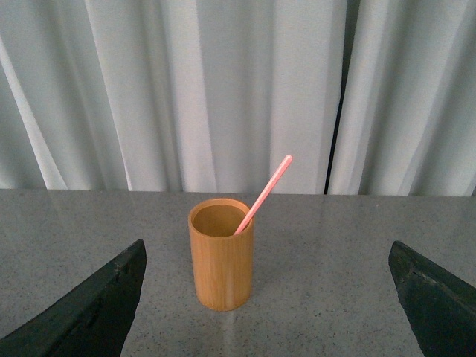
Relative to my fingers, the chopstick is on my right.
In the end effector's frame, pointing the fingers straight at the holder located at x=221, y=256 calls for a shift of 3 centimetres to the left and 17 centimetres down.
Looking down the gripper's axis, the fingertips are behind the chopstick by 21 centimetres.
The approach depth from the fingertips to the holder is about 17 centimetres.
